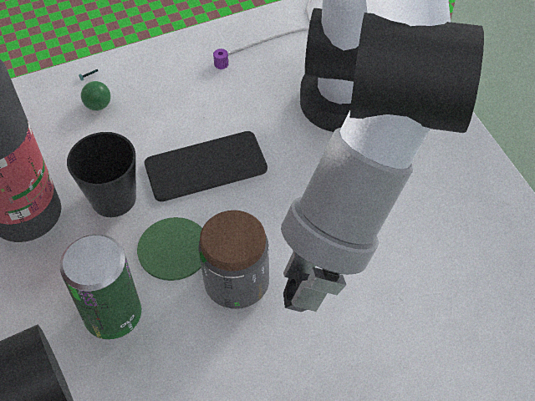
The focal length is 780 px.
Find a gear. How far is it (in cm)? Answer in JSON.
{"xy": [221, 58], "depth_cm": 108.3}
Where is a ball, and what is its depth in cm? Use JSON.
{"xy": [95, 95], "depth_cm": 102.7}
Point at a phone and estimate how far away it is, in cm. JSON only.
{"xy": [205, 165], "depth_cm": 99.0}
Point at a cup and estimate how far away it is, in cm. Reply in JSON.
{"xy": [105, 166], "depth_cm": 96.4}
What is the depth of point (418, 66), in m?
0.58
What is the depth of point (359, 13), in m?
0.89
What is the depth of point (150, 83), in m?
1.09
